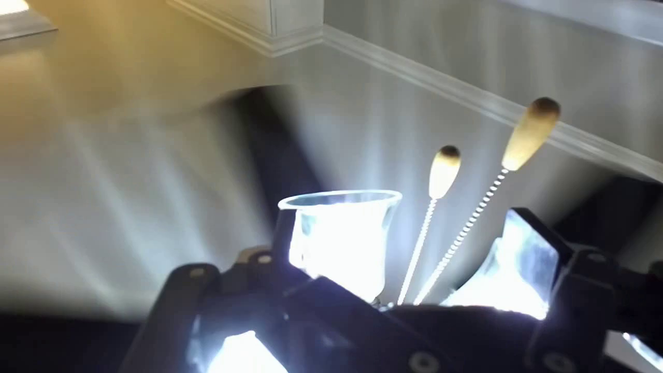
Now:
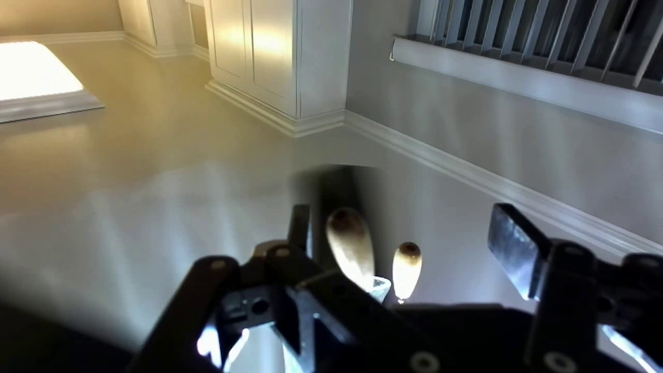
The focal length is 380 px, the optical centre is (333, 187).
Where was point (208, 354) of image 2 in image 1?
on the gripper
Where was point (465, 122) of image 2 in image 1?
[450, 34]
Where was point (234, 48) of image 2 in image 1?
out of view
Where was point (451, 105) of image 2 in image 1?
[436, 16]
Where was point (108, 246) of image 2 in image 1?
[93, 180]
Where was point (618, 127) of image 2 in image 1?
[604, 34]
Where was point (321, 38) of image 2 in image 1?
out of view
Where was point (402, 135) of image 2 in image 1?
[384, 51]
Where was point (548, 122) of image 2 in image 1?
[535, 31]
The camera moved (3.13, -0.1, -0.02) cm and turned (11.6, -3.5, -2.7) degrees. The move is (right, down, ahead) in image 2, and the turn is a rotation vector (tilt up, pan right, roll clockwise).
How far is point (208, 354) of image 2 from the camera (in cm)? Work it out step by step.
Match in image 1: it moves with the camera, so can't triangulate
Depth ≈ 8.4 cm
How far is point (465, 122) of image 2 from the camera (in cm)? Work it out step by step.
Match in image 1: (450, 34)
Lens distortion: small
With the camera's turn undone = (450, 34) rotated by (-11.6, 3.5, 2.7) degrees = (474, 121)
Parallax in x = 474 - 465 = 9 px, too small to triangulate
Depth ≈ 137.8 cm
